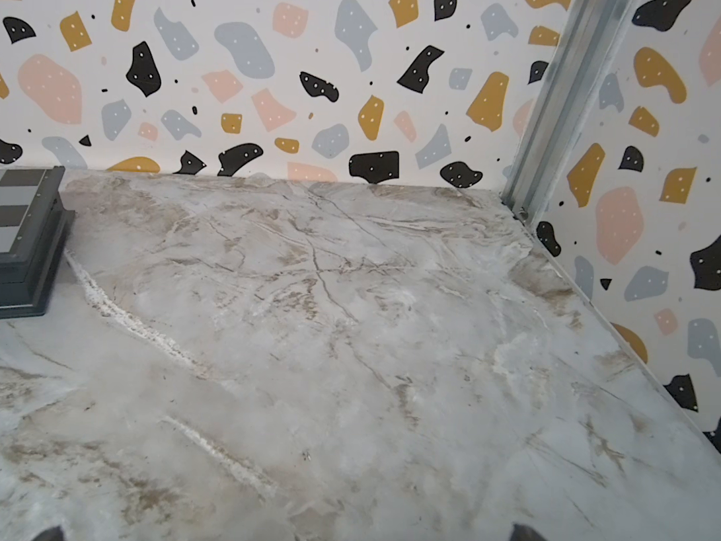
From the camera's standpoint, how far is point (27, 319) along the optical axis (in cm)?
24.2

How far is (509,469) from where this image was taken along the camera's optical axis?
9.18 inches

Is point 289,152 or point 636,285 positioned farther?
point 289,152

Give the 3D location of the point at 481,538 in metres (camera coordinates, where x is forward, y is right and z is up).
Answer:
(0.201, 0.052, -0.111)

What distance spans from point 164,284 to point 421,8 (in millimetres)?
328

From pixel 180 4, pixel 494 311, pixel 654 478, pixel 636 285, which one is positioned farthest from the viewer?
pixel 636 285

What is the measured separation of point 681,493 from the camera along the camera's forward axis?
0.244m

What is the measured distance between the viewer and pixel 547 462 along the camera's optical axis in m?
0.241

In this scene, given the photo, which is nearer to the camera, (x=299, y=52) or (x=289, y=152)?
(x=299, y=52)

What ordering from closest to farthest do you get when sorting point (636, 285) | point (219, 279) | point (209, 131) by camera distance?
point (219, 279), point (636, 285), point (209, 131)

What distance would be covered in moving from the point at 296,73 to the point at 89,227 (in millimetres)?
237

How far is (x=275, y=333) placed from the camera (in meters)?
0.275

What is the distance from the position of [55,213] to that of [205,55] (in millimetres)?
202

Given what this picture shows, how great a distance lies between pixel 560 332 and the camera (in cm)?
33.1

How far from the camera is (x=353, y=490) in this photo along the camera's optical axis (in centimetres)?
20.5

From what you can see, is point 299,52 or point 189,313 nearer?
point 189,313

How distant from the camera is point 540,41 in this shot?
46.9 cm

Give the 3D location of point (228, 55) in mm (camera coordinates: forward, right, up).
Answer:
(414, -126, 189)

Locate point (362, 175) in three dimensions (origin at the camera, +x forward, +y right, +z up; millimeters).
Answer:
(505, -2, 97)

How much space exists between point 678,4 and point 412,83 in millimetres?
205

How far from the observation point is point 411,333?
0.984 ft

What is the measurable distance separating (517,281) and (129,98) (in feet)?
1.266

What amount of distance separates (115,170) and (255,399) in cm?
33.6
